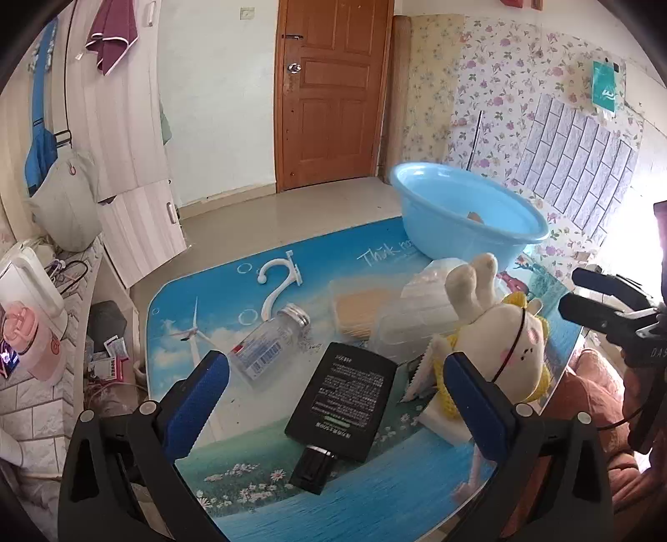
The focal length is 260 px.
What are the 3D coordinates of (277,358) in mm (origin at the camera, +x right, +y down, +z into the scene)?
(-47, 65, 199)

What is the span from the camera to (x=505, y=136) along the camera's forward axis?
3.568 feet

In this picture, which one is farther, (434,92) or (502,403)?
(434,92)

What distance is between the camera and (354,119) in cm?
164.8

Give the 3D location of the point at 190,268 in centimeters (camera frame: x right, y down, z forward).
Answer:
(-71.0, -5.2, 111.3)

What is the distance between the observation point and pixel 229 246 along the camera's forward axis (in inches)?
49.29

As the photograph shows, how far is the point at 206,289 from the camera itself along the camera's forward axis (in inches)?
11.06

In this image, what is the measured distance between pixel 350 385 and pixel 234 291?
0.579 feet

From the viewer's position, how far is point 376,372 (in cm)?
18.8

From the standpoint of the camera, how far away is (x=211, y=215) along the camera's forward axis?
4.820 feet

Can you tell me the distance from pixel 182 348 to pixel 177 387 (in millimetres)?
175

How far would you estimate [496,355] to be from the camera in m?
0.139

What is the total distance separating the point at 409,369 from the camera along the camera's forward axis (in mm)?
209

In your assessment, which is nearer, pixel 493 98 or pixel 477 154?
pixel 493 98

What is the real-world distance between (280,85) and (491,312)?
1687 millimetres

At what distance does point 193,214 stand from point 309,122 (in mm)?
990

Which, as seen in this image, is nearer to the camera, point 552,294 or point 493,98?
point 552,294
